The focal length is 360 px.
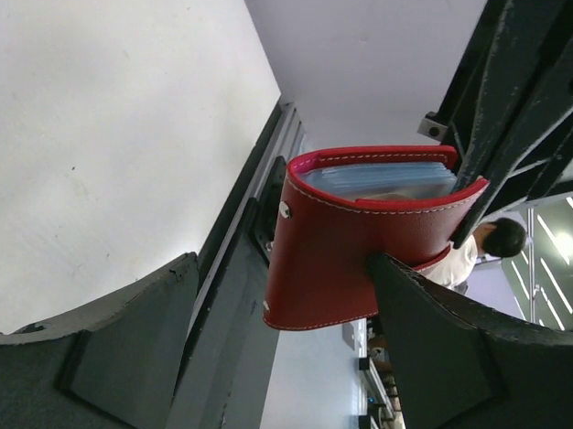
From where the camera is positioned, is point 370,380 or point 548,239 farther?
point 548,239

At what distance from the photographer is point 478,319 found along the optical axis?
0.254 feet

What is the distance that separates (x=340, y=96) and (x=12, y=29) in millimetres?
601

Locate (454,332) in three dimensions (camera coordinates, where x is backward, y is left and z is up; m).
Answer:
(-0.075, -0.036, -0.025)

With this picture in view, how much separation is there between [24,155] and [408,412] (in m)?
0.22

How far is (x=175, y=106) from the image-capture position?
13.57 inches

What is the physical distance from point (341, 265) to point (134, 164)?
20.2 centimetres

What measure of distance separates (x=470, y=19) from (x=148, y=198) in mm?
627

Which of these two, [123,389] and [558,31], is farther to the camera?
[558,31]

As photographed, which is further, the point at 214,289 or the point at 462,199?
the point at 214,289

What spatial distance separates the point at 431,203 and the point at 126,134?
0.24 m

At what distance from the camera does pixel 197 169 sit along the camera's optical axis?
0.36 m

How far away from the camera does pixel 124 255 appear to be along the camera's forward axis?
24.9 centimetres

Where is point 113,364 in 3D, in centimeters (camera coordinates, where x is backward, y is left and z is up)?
(-7.8, 3.8, -3.3)

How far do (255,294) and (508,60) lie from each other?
326mm

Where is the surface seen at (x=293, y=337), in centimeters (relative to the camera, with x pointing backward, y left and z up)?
(-48.7, -0.9, -16.7)

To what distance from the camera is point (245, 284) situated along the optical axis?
0.39 meters

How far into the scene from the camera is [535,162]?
0.567ft

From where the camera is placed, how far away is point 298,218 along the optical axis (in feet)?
0.44

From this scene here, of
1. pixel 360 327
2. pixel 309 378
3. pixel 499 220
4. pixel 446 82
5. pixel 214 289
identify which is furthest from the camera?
pixel 499 220

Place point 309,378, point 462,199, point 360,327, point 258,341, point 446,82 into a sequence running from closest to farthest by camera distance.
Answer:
point 462,199
point 258,341
point 309,378
point 446,82
point 360,327

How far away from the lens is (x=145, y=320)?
3.78 inches

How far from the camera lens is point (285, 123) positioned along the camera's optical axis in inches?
26.14
